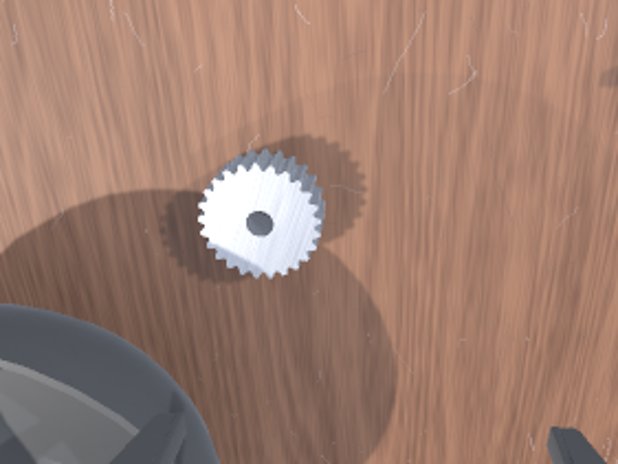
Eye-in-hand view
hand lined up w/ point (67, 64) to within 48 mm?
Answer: no
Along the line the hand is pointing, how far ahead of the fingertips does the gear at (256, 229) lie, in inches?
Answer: 4.6 in
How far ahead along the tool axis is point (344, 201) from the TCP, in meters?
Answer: 0.132 m
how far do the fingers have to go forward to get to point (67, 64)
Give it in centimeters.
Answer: 13.1 cm
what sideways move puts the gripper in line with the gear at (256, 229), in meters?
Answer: left by 0.043 m
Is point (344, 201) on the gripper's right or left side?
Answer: left
